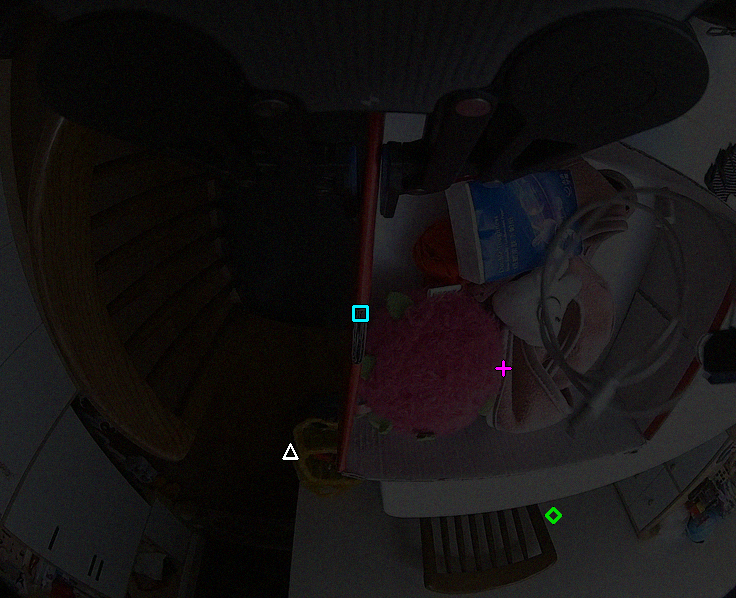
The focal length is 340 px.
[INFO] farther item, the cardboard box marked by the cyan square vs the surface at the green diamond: The surface at the green diamond.
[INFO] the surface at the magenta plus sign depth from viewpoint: 20.0 centimeters.
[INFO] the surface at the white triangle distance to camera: 144.6 centimeters.
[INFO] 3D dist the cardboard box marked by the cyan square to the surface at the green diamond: 134.3 centimeters.
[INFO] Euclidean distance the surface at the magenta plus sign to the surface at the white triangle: 149.2 centimeters.
